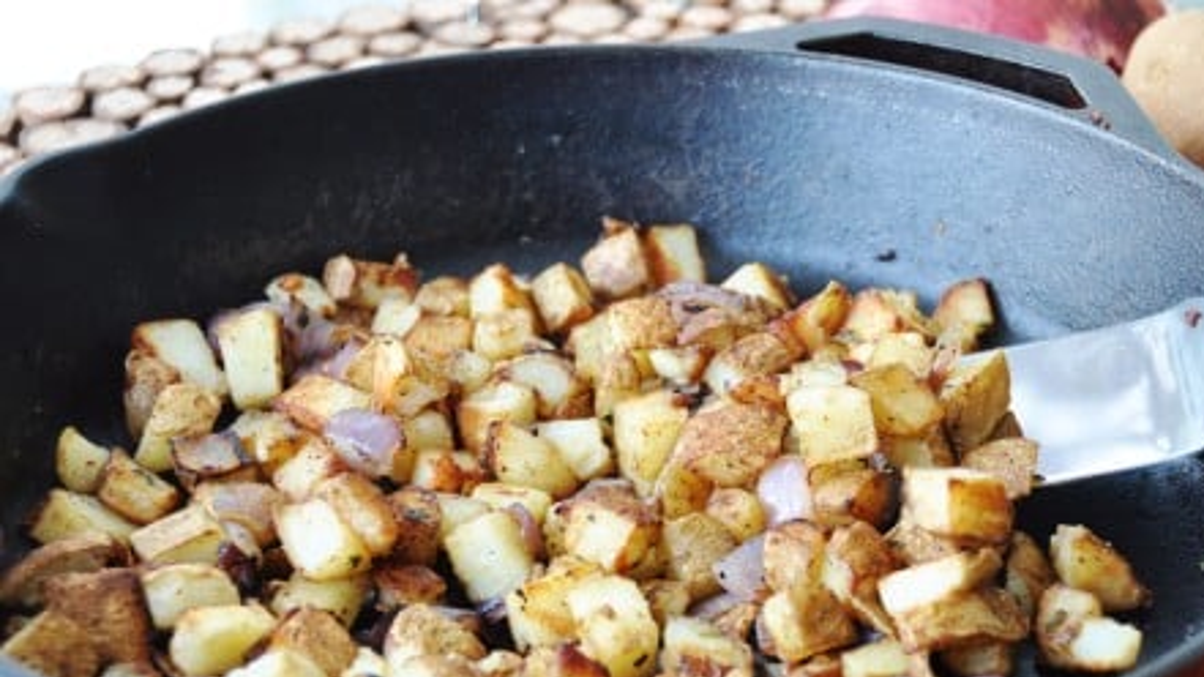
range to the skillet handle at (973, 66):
69 cm.
